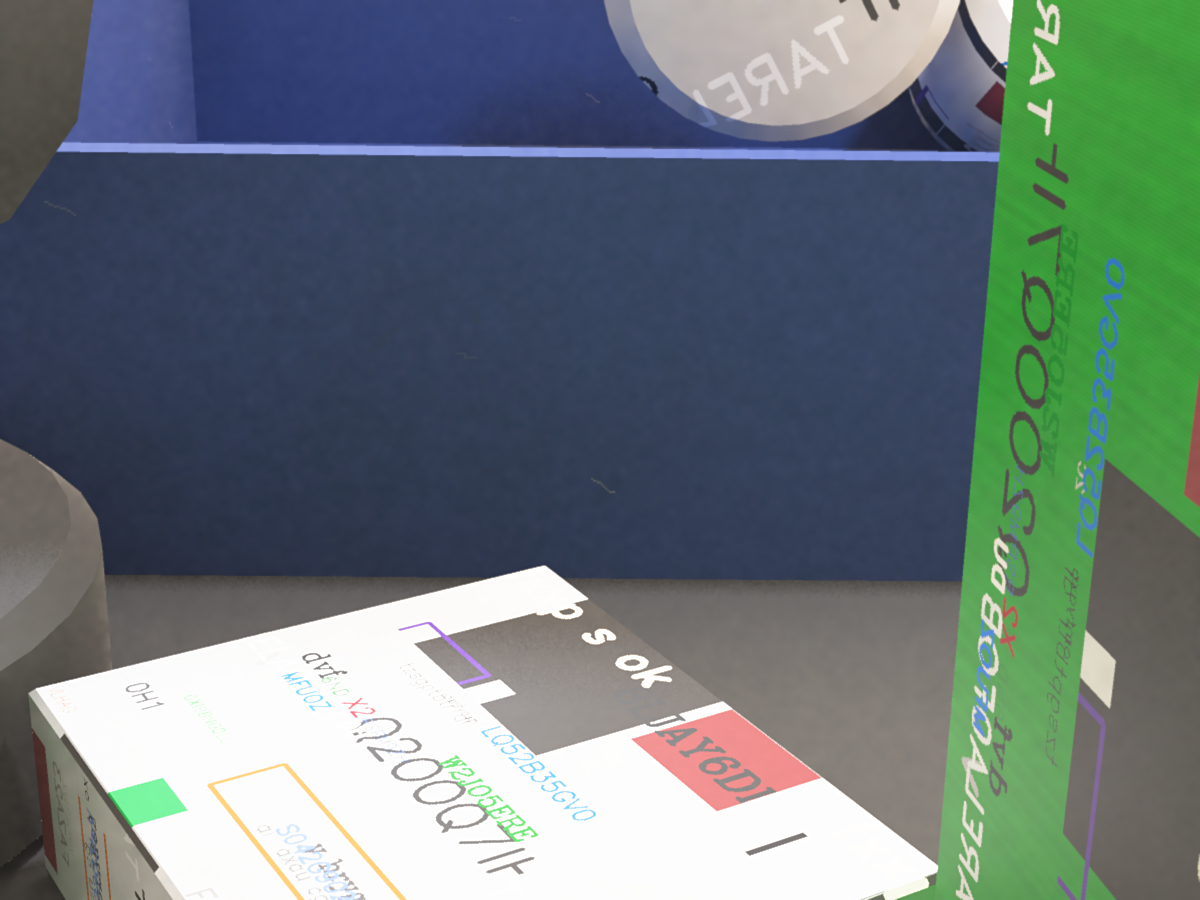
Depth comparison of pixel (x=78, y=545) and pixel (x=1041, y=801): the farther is pixel (x=78, y=545).
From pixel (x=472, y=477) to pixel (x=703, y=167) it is 2.6 inches.
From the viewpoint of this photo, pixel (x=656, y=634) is 13.7 inches away.
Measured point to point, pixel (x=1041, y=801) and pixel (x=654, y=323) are 6.7 inches apart.
